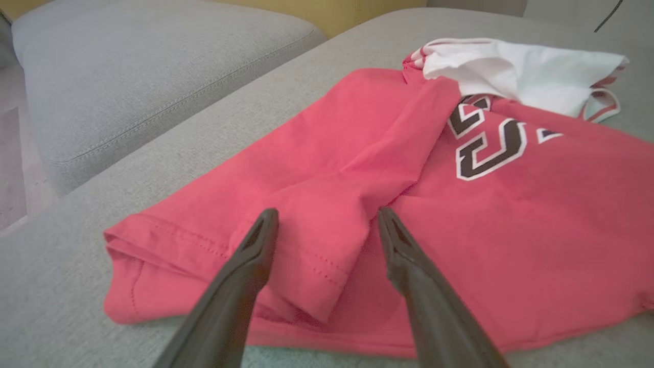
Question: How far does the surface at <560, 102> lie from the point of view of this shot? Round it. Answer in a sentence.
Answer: The distance from the camera to the surface at <560, 102> is 7 inches.

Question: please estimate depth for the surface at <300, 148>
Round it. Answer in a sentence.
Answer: The z-distance from the camera to the surface at <300, 148> is 7 inches.

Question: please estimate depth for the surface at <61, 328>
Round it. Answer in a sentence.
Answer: Along the camera's viewing axis, the surface at <61, 328> is 5 inches out.

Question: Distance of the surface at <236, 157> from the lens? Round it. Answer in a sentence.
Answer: The surface at <236, 157> appears at a camera distance of 7 inches.

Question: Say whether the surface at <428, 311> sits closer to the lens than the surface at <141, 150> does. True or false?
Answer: True

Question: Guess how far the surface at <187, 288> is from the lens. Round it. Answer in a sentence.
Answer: Looking through the camera, the surface at <187, 288> is about 5 inches away.

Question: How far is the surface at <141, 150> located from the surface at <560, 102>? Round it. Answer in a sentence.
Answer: In the real scene, the surface at <141, 150> and the surface at <560, 102> are separated by 14 inches, point to point.

